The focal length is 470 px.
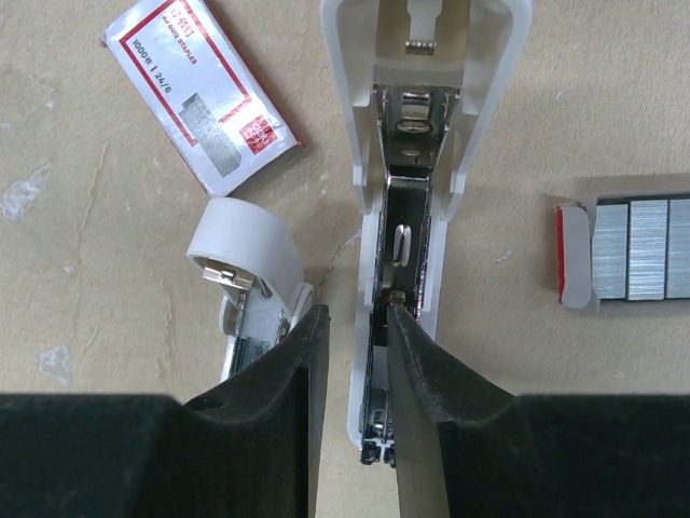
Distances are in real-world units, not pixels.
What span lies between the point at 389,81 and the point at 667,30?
0.133m

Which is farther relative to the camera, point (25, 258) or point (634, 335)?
point (25, 258)

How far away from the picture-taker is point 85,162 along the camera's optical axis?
18.6cm

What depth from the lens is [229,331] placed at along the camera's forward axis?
16.5 centimetres

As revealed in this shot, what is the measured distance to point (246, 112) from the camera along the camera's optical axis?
15.9 cm

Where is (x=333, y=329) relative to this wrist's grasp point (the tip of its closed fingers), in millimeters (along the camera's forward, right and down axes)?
(33, -8, 10)

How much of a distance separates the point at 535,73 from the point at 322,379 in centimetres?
12.5

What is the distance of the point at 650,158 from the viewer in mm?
159

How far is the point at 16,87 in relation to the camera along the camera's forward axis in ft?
0.608

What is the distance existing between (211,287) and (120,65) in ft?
0.296

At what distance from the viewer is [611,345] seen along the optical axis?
0.170m

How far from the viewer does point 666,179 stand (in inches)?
6.28

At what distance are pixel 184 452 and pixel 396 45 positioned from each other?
6.3 centimetres

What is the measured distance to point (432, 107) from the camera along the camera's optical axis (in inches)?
3.54

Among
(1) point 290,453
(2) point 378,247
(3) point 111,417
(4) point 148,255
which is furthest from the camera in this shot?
(4) point 148,255

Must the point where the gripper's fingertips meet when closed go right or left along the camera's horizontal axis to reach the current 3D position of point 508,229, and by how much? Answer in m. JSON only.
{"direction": "right", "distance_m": 0.056}

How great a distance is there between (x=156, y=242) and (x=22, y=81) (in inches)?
3.16

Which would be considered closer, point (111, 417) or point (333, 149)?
point (111, 417)

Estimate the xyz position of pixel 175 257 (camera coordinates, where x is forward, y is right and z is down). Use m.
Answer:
(0.187, -0.067, -0.001)

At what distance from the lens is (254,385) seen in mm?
84

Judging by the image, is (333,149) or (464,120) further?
(333,149)

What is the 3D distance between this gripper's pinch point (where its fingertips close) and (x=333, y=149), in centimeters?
6.3

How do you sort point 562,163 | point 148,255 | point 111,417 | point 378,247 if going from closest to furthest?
point 111,417, point 378,247, point 562,163, point 148,255

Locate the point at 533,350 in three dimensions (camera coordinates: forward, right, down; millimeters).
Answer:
(174, 71, 34)

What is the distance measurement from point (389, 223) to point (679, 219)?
0.104 m

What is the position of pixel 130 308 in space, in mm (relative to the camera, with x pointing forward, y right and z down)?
(192, -87, 20)

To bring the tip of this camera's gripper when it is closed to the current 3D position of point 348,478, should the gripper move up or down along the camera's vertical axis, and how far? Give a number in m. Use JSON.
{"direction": "down", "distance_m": 0.073}
